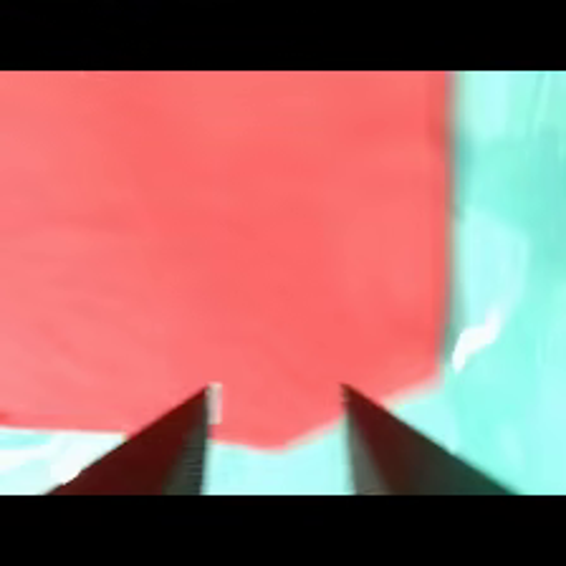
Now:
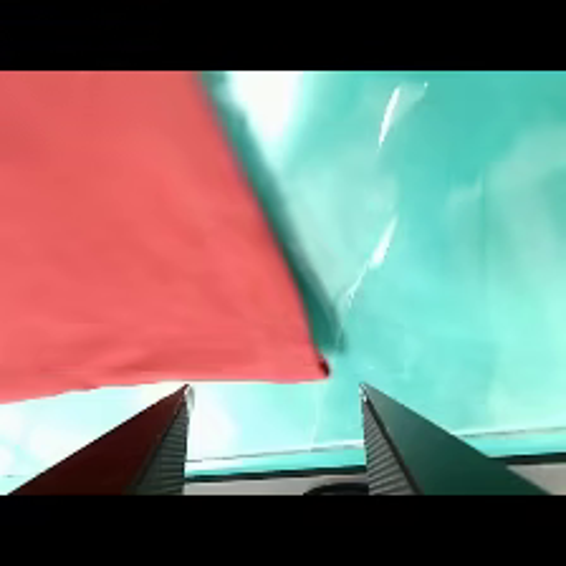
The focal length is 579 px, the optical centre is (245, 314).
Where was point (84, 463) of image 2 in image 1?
on the gripper
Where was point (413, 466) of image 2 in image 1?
on the gripper
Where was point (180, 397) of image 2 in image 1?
on the gripper
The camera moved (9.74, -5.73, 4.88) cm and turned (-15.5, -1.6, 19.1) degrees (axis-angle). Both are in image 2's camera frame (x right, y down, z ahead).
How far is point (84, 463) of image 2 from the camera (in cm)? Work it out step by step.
In image 1: it moves with the camera, so can't triangulate
Depth by eye ~ 11.6 cm
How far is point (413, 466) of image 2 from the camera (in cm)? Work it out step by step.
In image 1: it moves with the camera, so can't triangulate
Depth by eye ~ 12.0 cm
